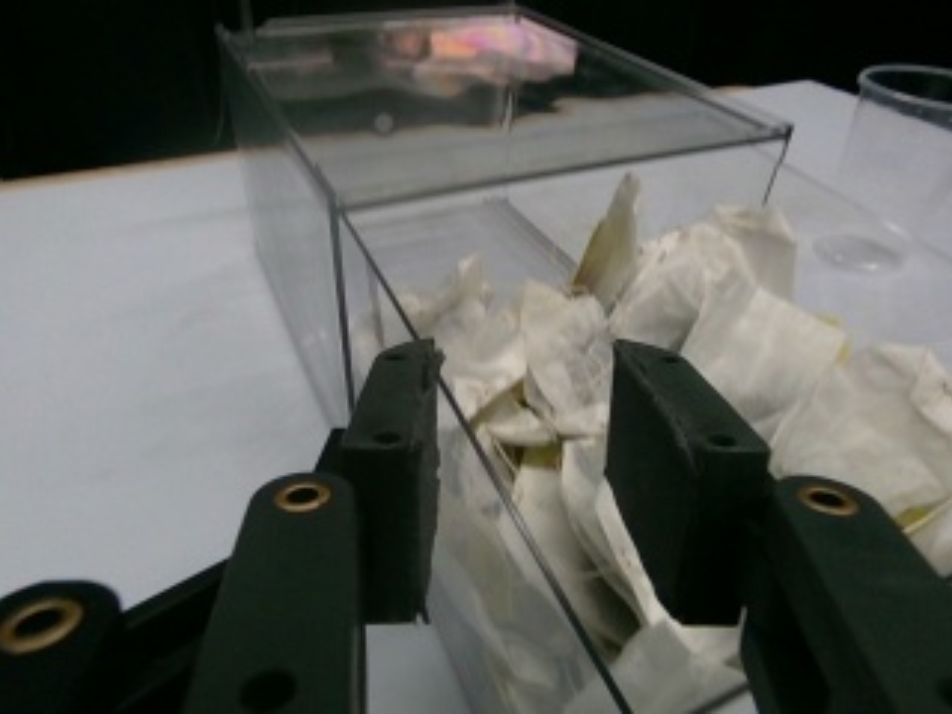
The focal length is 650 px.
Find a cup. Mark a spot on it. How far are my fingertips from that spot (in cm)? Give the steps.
Where the fingertips would meet: pixel (516, 400), depth ≈ 11.4 cm
Cup: pixel (932, 111), depth ≈ 30.2 cm
Forward = object depth - fingertip depth = 30.2 - 11.4 = 18.8 cm
Right of the fingertips ≈ 21.3 cm
Down from the fingertips ≈ -12.4 cm
Total distance = √(forward² + right² + down²) = √(18.8² + 21.3² + (-12.4)²) = 31.0 cm
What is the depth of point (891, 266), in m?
0.365
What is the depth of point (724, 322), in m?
0.182
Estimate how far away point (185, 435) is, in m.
0.246
